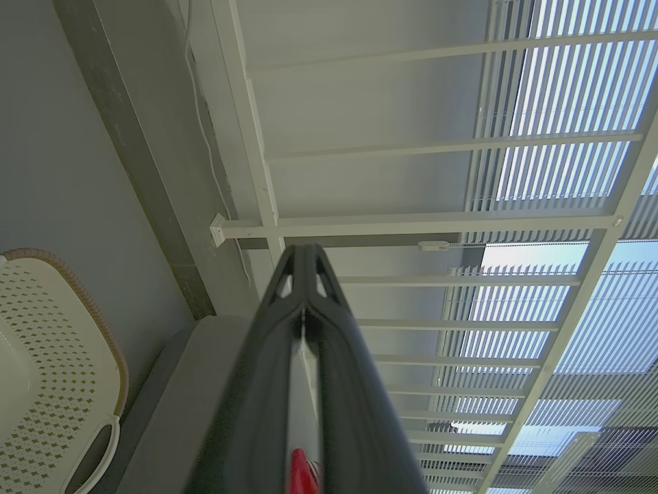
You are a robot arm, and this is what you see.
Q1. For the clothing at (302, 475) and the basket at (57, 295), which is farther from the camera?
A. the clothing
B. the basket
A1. A. the clothing

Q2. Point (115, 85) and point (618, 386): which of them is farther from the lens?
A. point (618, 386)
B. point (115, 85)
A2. A. point (618, 386)

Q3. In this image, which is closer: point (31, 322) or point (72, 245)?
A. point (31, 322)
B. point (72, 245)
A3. A. point (31, 322)

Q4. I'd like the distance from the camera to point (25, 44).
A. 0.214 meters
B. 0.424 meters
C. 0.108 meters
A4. B. 0.424 meters

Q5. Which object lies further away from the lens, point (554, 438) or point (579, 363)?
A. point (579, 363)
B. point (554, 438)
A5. B. point (554, 438)

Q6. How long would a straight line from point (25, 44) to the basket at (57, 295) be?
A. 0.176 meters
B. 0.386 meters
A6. B. 0.386 meters

